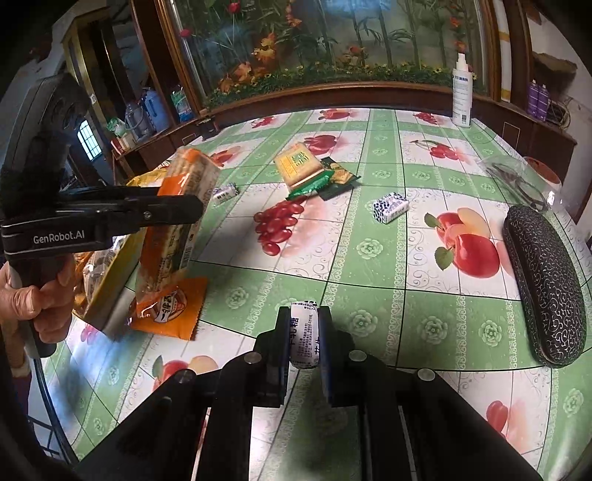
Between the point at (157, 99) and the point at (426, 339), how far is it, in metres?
The distance is about 1.870 metres.
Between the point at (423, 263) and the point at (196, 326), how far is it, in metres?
The distance is about 0.193 metres.
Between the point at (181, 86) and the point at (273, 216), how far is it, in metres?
The distance is about 1.539 metres.
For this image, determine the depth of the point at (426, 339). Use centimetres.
Its depth is about 12.7 centimetres.
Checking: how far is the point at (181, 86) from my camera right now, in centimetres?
The camera is 103.5 centimetres from the point at (181, 86).
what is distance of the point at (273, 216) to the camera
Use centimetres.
The camera is 24.0 centimetres from the point at (273, 216).
